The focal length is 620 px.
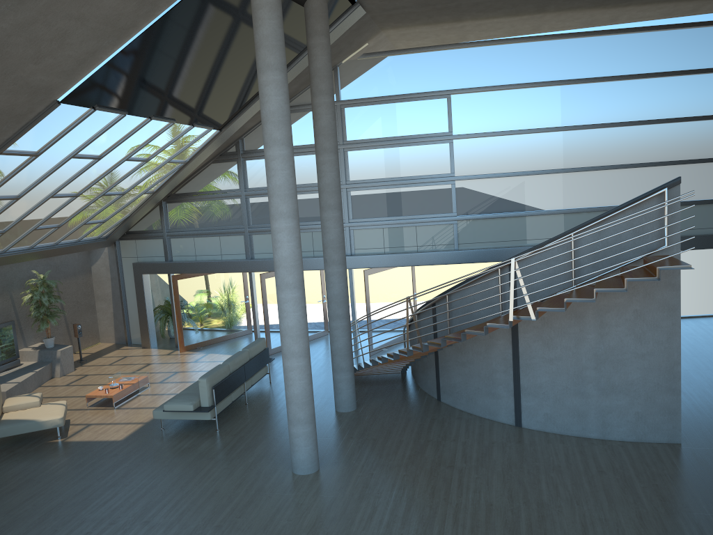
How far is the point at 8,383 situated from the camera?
1259 cm

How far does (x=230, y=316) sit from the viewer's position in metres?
16.7

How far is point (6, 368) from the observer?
44.5ft

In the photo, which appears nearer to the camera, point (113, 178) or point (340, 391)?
point (340, 391)

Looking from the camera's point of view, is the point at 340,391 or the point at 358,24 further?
the point at 358,24

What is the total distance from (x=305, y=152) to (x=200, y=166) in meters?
2.71

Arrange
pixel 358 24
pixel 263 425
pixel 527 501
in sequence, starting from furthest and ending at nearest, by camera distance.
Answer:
pixel 358 24 > pixel 263 425 > pixel 527 501

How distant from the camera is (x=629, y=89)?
13.2m

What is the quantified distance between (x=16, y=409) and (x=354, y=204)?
25.7 feet

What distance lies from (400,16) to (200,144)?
4957 millimetres

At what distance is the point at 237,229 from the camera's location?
1500cm

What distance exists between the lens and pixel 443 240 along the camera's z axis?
45.6 ft

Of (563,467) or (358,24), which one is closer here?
(563,467)

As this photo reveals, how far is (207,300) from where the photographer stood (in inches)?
634

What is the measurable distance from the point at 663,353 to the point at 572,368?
121 centimetres

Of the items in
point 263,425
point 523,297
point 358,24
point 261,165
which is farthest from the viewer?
point 261,165

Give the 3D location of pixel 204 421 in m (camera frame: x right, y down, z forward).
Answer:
(-2.63, 2.65, 10.66)

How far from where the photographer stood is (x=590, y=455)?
27.3 ft

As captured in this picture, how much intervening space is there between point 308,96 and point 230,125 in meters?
2.06

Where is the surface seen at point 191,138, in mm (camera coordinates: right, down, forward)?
(-3391, -2645, 12714)

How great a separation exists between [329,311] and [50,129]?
5.07 meters

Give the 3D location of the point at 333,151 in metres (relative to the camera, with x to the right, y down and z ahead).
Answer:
(-0.37, -1.89, 10.09)

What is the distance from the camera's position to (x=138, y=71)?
8.84 meters
